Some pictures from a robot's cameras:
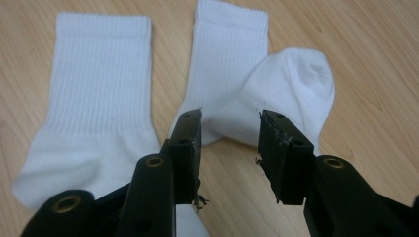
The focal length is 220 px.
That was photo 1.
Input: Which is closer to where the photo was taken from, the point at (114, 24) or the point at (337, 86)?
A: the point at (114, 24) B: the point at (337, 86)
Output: A
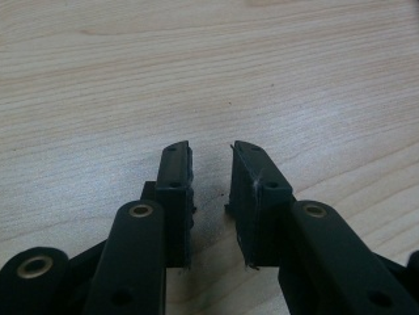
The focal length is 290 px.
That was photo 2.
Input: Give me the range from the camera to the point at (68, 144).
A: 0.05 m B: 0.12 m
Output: B
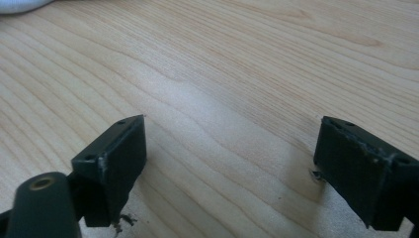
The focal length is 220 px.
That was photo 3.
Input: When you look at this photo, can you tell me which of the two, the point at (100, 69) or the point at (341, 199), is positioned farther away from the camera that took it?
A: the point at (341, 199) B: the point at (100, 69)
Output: B
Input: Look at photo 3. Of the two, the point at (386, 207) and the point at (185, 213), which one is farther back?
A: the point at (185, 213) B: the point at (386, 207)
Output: A
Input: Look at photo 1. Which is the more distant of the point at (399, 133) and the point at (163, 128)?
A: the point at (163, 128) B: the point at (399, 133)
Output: B
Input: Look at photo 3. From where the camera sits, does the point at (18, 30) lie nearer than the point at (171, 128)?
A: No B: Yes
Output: A
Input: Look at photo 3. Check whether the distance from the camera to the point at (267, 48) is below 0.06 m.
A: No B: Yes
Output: A
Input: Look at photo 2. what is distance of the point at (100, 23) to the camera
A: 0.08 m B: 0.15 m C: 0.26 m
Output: B
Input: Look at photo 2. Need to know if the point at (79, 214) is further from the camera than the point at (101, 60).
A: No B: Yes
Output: A
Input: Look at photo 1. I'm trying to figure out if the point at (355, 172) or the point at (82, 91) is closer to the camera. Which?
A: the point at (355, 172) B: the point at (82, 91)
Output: A
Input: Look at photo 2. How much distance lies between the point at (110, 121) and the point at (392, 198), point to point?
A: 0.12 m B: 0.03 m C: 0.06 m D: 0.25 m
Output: A
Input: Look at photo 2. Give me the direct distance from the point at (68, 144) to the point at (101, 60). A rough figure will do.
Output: 0.05 m
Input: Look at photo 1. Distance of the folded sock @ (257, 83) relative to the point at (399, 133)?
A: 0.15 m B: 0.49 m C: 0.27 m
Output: A
